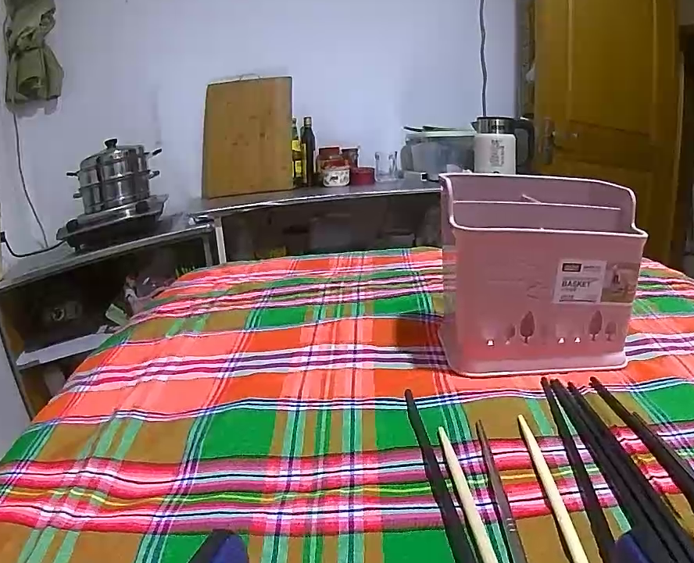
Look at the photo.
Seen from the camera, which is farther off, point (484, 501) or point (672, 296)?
point (672, 296)
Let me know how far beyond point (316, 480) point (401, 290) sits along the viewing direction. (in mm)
257 mm
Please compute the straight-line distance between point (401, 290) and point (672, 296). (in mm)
319 mm
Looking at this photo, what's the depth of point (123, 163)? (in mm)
1361 mm
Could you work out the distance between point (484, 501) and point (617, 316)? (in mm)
199 mm
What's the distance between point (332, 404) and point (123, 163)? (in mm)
1341 mm
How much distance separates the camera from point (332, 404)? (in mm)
312 mm
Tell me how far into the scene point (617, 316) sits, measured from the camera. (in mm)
326 mm
